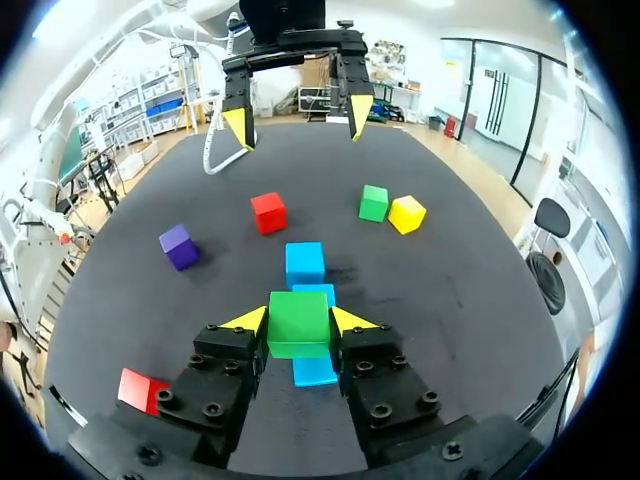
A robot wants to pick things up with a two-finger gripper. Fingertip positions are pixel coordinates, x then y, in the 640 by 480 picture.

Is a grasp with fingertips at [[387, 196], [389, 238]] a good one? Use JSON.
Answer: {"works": false, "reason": "slips"}

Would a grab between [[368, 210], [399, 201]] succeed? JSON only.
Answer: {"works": false, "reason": "misses"}

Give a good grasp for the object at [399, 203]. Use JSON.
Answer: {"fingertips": [[390, 206], [423, 232]]}

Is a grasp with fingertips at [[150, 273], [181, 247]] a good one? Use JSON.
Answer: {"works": false, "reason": "finger_hits_object"}

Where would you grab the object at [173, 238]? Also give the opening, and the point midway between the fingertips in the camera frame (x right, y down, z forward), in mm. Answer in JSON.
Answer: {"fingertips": [[162, 265], [201, 240]], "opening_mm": 53, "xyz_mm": [-132, 21, 197]}

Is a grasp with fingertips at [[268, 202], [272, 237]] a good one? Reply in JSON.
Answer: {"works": true}

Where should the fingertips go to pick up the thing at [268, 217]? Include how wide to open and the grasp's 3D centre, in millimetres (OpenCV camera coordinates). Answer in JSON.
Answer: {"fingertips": [[246, 225], [290, 211]], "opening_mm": 53, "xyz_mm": [-42, -16, 234]}

